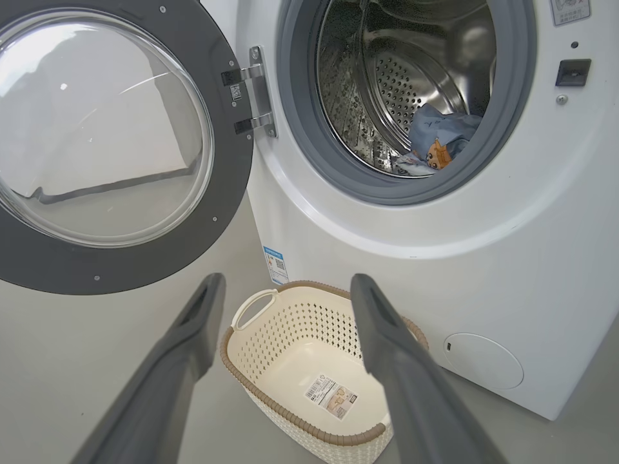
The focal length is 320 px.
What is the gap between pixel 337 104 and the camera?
0.607 meters

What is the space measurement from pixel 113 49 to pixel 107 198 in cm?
18.3

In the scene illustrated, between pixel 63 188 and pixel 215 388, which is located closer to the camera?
pixel 63 188

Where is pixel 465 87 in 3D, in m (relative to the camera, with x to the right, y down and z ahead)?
(0.296, -0.276, 0.627)

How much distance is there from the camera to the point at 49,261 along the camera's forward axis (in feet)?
1.235

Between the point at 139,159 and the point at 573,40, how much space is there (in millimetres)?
468

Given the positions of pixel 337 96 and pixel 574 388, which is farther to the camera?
pixel 337 96

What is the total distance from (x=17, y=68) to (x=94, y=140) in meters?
0.101

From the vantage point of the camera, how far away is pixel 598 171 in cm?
28.2

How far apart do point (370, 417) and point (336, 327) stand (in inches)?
5.81

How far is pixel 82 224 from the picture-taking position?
1.268ft

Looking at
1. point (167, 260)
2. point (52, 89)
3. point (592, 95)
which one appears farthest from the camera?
point (167, 260)

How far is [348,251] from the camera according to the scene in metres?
0.533

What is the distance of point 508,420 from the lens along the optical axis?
18.47 inches

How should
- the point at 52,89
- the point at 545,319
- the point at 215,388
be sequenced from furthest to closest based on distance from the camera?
the point at 215,388
the point at 545,319
the point at 52,89

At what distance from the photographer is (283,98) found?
48.4 cm

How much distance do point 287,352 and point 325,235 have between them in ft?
0.783

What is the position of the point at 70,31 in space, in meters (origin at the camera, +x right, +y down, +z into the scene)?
(-0.261, -0.220, 0.310)

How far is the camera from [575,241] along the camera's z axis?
320 millimetres

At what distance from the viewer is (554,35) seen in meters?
0.268

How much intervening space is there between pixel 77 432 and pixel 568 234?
75.3 cm

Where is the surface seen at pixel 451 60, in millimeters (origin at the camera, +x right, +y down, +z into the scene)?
(269, -327, 620)

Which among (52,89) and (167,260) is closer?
(52,89)
